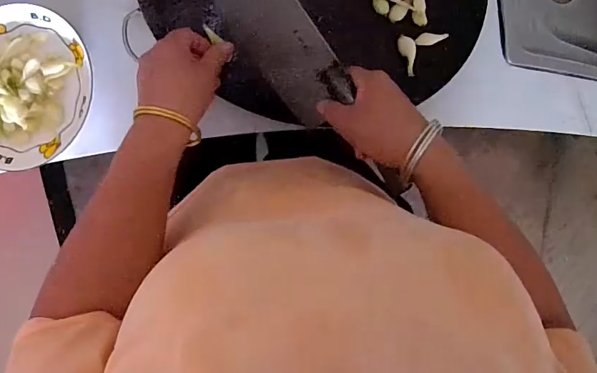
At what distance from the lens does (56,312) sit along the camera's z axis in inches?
11.83

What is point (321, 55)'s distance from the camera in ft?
1.293

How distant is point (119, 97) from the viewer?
49.2cm

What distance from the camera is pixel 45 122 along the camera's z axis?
45.4cm

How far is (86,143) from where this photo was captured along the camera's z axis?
486mm

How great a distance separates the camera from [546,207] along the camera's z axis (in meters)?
1.496

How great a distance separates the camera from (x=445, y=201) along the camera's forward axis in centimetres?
36.4

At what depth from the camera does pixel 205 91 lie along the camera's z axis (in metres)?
0.382

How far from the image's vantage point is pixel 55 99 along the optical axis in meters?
0.448
